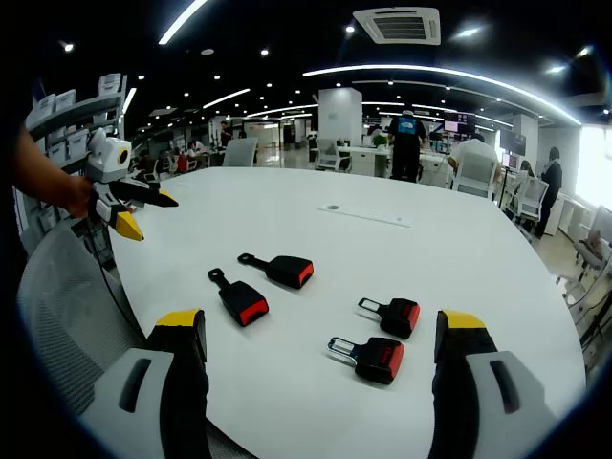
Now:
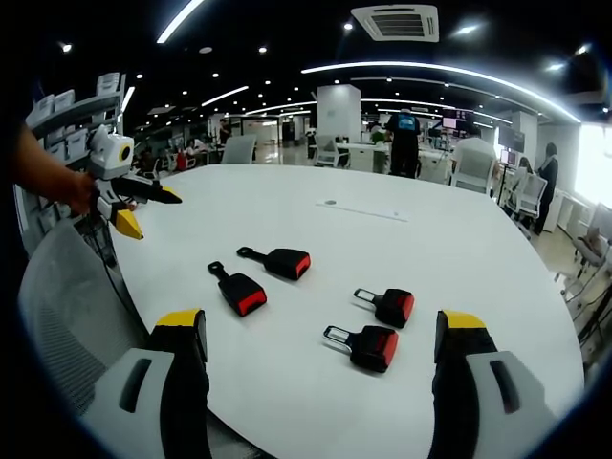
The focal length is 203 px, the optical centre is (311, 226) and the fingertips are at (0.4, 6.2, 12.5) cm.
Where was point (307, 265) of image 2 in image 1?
[310, 273]
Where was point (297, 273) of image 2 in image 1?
[300, 281]
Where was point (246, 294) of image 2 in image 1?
[247, 304]
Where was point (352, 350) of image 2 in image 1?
[357, 362]
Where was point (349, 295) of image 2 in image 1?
[353, 305]
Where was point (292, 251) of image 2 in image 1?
[294, 258]
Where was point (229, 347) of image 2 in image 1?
[229, 356]
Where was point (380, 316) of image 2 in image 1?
[385, 327]
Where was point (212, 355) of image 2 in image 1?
[212, 358]
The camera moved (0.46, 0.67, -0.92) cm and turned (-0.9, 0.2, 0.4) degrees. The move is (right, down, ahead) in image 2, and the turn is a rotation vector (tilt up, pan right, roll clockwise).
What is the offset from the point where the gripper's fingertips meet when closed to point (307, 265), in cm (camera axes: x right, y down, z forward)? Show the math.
Match in image 1: (310, 273)
Lens distortion: small
With the camera's turn undone = (310, 273) rotated by (0.9, -0.2, -0.4) degrees = (310, 270)
Disparity in y = 270 - 265 = 5 px, too small to triangulate
Estimated depth ≈ 35.9 cm
Right of the camera ≈ -0.8 cm
Down from the camera ≈ 7.1 cm
From the fingertips = (right, down, depth) - fingertips = (-0.8, 7.1, 35.9) - (0.4, 6.2, 12.5) = (-1.2, 0.9, 23.4) cm
Would the fingertips close on that exact spot? no
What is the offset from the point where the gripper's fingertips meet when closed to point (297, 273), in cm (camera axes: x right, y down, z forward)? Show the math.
Match in image 1: (300, 281)
Lens distortion: small
With the camera's turn undone = (300, 281) rotated by (0.9, -0.2, -0.4) degrees = (300, 278)
Disparity in y = 278 - 273 = 5 px, too small to triangulate
Estimated depth ≈ 33.2 cm
Right of the camera ≈ -2.3 cm
Down from the camera ≈ 7.9 cm
From the fingertips = (right, down, depth) - fingertips = (-2.3, 7.9, 33.2) - (0.4, 6.2, 12.5) = (-2.7, 1.7, 20.7) cm
Would the fingertips close on that exact spot? no
